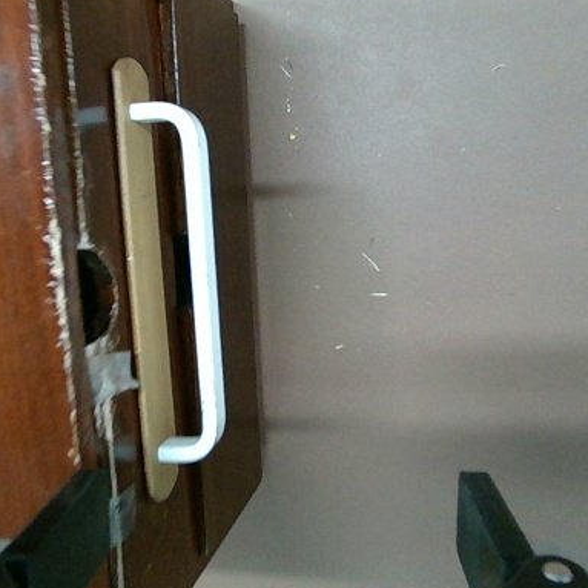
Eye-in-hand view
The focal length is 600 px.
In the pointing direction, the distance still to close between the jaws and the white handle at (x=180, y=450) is 10.0 centimetres.
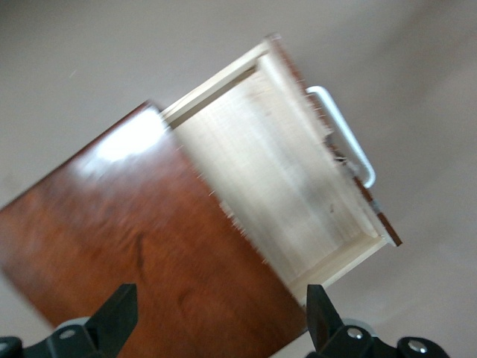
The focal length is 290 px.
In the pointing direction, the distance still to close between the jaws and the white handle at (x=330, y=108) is 25.1 centimetres.
